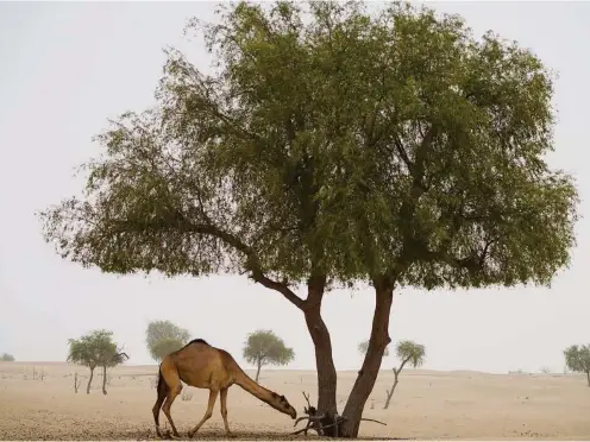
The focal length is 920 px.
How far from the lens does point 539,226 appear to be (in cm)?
2959

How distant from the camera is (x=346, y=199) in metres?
28.1

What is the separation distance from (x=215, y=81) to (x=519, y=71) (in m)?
10.5

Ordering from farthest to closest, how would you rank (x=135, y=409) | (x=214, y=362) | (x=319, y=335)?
(x=135, y=409)
(x=319, y=335)
(x=214, y=362)

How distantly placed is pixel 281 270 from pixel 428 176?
5831 millimetres

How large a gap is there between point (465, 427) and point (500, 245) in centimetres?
2976

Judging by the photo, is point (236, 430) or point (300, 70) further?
point (236, 430)

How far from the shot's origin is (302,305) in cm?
3250

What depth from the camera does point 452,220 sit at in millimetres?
29817

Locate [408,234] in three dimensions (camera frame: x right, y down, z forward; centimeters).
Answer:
(370, 45, 2983)

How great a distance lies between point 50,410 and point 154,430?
1363 centimetres

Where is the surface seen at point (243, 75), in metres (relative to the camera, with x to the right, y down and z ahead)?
(-1.72, -4.84, 30.48)

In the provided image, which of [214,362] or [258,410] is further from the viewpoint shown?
[258,410]

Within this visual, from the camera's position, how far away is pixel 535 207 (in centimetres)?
2930

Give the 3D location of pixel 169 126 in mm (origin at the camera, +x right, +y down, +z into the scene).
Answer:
(-4311, -3249, 31522)

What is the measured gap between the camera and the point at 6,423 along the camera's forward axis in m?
37.7

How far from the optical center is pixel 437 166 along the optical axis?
29790 mm

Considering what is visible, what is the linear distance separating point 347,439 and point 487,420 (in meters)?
35.9

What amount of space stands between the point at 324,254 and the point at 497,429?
32.9 m

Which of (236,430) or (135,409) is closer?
(236,430)

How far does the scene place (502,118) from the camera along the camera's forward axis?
103 feet

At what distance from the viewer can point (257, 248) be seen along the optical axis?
30.8m

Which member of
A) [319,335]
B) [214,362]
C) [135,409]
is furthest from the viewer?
[135,409]
